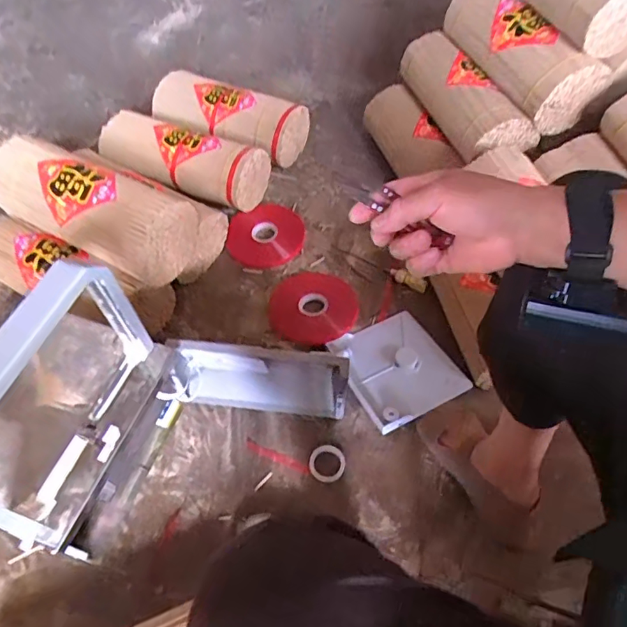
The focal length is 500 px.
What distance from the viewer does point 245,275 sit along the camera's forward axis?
3.110 feet

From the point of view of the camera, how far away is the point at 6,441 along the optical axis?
1.931 feet

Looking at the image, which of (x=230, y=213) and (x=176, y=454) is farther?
(x=230, y=213)

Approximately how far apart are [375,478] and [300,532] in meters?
0.442

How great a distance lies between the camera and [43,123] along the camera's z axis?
1.253 meters

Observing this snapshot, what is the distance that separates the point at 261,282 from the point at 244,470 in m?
0.356

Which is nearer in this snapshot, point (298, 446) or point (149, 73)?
point (298, 446)

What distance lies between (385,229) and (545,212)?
0.110 m

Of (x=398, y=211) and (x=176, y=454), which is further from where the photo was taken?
(x=176, y=454)

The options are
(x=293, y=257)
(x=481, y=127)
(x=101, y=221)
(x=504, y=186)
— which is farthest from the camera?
(x=293, y=257)

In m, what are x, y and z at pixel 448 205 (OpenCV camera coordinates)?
(0.093, -0.074, 0.341)

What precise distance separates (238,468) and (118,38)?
1406 mm

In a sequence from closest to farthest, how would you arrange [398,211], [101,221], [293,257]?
[398,211]
[101,221]
[293,257]

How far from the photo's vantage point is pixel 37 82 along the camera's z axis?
133.2 centimetres

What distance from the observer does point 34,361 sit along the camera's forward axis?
2.080ft

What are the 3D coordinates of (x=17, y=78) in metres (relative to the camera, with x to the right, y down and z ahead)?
(-0.793, -0.629, 1.331)

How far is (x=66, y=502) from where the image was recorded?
0.547 metres

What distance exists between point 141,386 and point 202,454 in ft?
0.599

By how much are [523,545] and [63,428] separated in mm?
590

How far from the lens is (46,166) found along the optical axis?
79.1 cm

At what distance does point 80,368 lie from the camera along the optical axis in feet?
2.086

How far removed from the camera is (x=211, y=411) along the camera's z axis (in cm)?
79.1

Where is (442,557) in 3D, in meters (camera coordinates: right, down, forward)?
(0.164, 0.309, 0.634)
